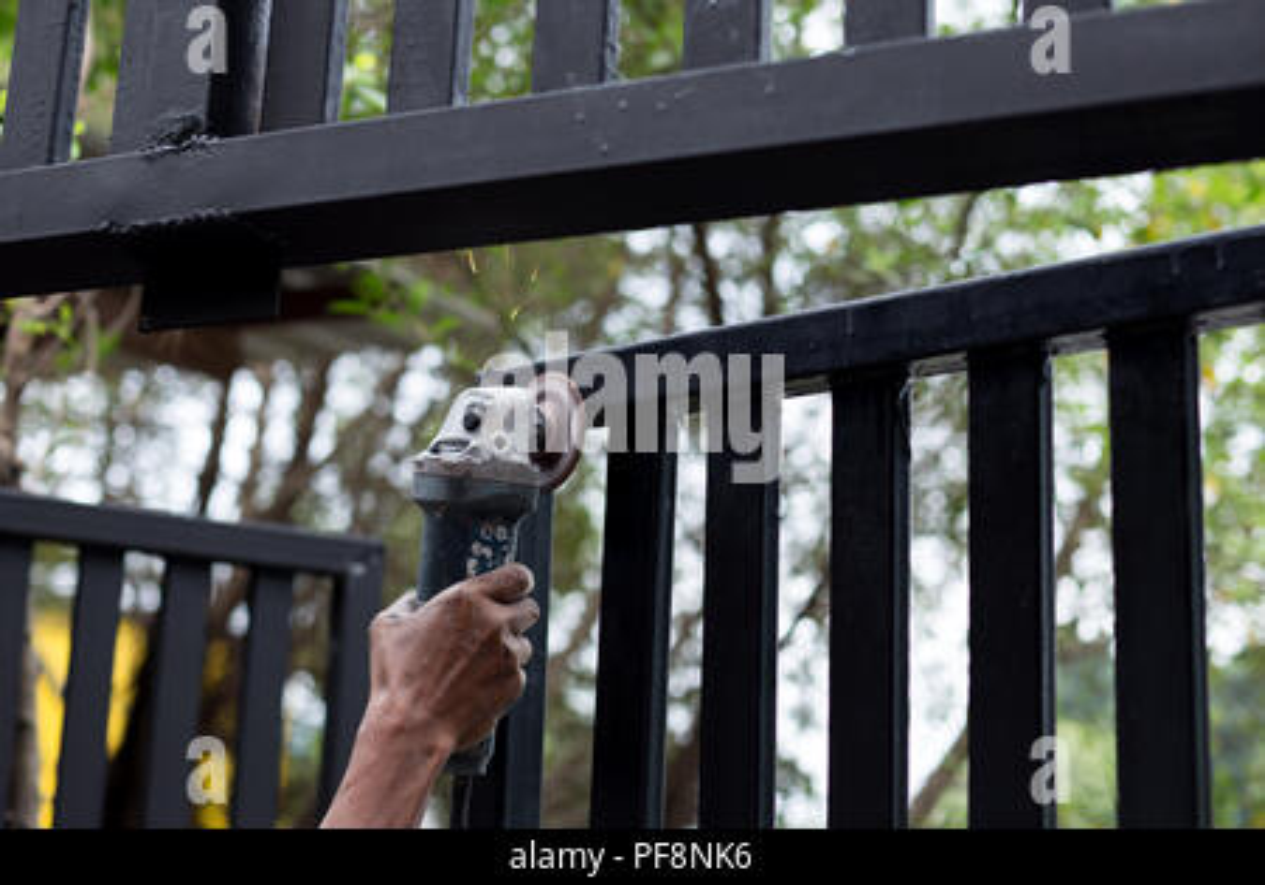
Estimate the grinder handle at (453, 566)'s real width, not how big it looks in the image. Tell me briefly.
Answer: My estimate is 0.07 metres.
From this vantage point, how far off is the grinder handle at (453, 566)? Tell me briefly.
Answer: Its depth is about 1.66 metres.
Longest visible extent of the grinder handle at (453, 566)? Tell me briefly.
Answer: About 0.18 metres, I think.
